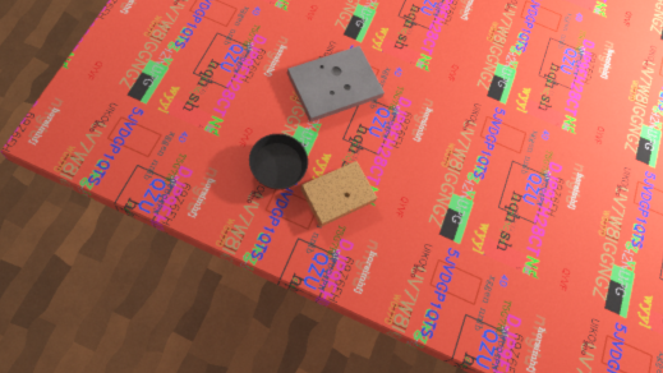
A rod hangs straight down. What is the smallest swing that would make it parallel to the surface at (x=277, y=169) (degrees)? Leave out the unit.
90

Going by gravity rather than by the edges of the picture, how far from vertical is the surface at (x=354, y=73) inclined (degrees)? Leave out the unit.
90

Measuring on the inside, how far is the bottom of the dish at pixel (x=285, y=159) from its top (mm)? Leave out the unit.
15

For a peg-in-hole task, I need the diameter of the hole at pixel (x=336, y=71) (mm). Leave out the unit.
13

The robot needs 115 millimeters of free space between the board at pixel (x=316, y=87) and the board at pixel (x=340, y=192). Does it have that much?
No.

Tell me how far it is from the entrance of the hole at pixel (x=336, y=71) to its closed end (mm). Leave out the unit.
5

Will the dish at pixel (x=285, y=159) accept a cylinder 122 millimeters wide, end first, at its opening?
No.

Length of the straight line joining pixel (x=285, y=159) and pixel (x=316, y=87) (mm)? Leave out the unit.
100

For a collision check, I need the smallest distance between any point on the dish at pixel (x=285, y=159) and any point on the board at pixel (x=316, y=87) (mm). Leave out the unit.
37

